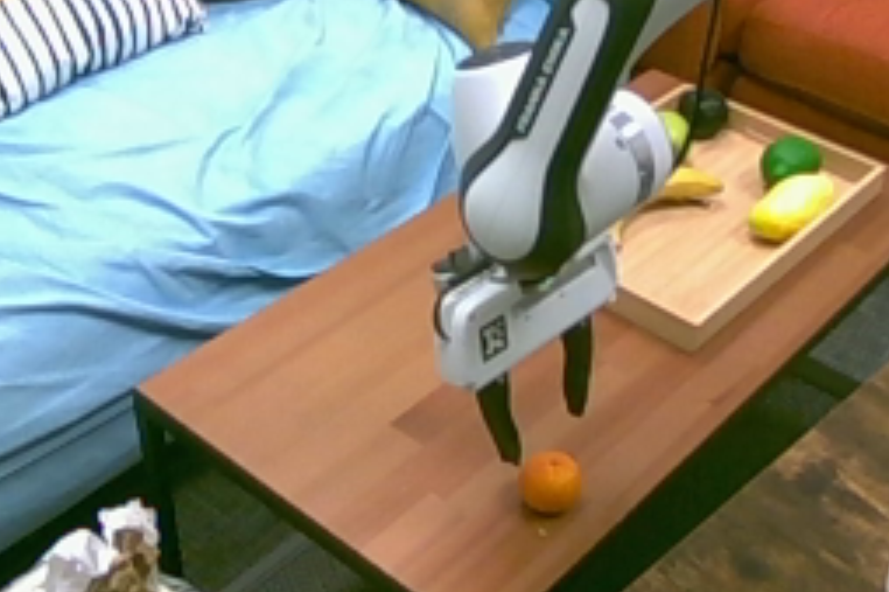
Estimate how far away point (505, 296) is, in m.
1.11
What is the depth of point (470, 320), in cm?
108.2
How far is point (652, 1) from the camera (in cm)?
86.2
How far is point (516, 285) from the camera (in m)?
1.11
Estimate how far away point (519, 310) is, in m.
1.13
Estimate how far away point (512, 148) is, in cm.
94.0
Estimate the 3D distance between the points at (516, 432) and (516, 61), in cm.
31.9
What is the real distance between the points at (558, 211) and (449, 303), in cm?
17.5
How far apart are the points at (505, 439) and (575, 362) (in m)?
0.10
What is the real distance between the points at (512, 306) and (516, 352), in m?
0.04
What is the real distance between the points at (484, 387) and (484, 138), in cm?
21.7
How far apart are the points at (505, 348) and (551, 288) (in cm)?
6.9
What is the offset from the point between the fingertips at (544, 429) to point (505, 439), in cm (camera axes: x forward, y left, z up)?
-4.0, 3.6, -0.3
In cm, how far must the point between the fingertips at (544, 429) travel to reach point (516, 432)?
5.4
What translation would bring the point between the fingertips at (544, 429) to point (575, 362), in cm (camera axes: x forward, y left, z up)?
-0.1, -2.7, 5.8
